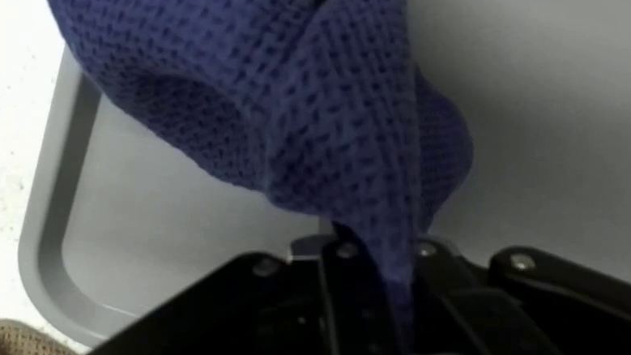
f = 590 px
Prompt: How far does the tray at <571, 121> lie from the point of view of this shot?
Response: 31.5 cm.

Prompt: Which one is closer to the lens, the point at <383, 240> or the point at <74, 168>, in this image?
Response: The point at <383, 240>.

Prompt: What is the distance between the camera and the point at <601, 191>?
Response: 33.2 cm.

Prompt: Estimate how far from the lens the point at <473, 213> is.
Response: 33.3 cm.

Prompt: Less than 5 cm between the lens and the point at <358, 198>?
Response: No.

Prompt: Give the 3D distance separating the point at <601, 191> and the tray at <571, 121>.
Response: 4.5 cm.

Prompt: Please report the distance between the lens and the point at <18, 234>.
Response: 32.7 cm.

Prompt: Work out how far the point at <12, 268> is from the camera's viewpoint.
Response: 33.5 cm.

